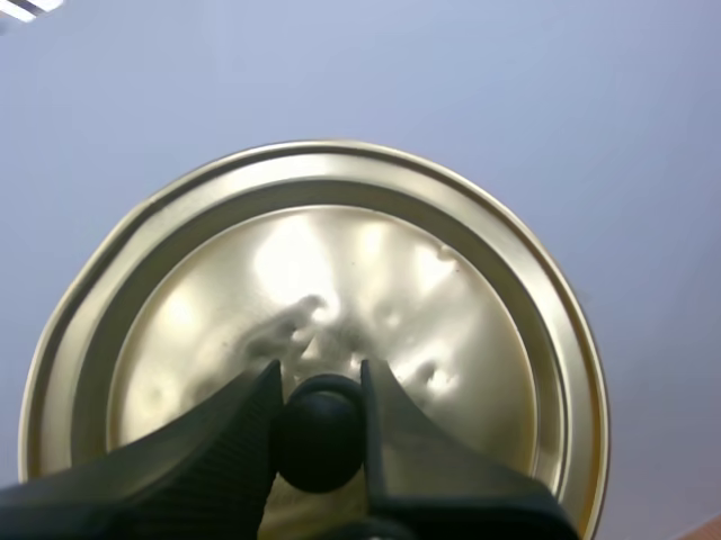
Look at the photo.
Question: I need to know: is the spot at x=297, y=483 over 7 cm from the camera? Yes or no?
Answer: Yes

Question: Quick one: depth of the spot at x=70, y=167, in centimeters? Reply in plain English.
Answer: The estimated depth of the spot at x=70, y=167 from the camera is 32.0 cm.

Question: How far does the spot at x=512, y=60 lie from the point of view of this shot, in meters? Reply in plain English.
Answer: The spot at x=512, y=60 sits 0.358 m from the camera.

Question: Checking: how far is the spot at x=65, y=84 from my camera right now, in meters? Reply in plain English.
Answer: The distance from the camera to the spot at x=65, y=84 is 0.310 m.

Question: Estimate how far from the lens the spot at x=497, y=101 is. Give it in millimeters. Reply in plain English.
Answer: The distance between the lens and the spot at x=497, y=101 is 365 mm.

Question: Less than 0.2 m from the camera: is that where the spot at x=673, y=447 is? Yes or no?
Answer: No

